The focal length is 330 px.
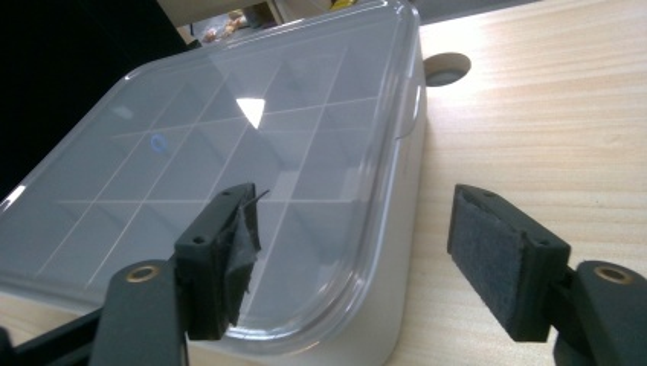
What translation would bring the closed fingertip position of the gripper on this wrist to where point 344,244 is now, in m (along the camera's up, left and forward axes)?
(-0.017, 0.001, 0.013)

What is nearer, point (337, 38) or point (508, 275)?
point (508, 275)

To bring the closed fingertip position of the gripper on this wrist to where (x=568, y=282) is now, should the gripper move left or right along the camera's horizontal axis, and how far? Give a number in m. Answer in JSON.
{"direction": "right", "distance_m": 0.044}

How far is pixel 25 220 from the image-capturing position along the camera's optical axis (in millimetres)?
254

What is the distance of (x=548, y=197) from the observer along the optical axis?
19.6 cm

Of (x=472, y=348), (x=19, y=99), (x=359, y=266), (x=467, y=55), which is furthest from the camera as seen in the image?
(x=19, y=99)

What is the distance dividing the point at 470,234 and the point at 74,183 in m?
0.307

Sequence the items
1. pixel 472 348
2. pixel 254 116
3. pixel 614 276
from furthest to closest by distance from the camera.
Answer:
pixel 254 116, pixel 472 348, pixel 614 276

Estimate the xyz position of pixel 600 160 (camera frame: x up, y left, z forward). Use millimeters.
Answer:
(13, -167, 198)

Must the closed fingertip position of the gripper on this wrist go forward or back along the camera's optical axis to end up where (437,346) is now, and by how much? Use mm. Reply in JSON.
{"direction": "forward", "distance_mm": 57}

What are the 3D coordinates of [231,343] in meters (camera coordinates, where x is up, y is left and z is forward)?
(-0.054, 0.031, 0.110)

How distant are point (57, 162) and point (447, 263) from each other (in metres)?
0.329

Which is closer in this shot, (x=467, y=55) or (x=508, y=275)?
(x=508, y=275)

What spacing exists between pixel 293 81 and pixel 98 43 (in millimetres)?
1052

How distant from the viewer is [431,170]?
0.237m

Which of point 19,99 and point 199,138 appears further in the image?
point 19,99

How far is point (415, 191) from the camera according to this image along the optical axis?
215mm

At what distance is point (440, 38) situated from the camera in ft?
1.082

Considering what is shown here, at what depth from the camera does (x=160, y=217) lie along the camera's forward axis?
220 mm

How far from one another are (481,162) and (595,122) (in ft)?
0.245

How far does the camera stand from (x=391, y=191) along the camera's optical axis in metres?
0.141

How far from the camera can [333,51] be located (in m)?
0.254

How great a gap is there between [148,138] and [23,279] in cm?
13.7

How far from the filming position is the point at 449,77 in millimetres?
308

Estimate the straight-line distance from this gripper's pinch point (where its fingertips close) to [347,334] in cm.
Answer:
4.8

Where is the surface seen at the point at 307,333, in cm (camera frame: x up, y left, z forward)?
(-5.1, 0.5, 11.2)

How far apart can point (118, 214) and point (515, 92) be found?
1.017ft
